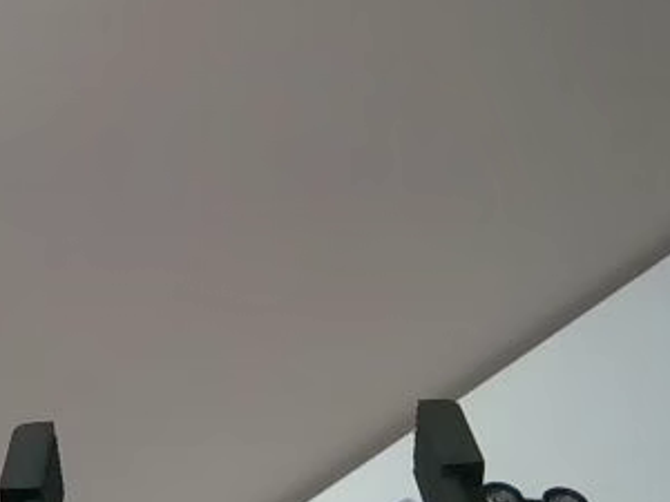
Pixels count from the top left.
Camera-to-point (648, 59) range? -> roughly 518 millimetres
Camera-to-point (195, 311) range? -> roughly 375 millimetres
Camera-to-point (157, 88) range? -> roughly 340 millimetres
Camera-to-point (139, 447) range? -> roughly 372 millimetres
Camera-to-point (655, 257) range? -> roughly 560 millimetres
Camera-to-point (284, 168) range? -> roughly 386 millimetres
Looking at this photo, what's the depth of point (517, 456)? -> roughly 416 millimetres
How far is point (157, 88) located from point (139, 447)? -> roughly 150 millimetres
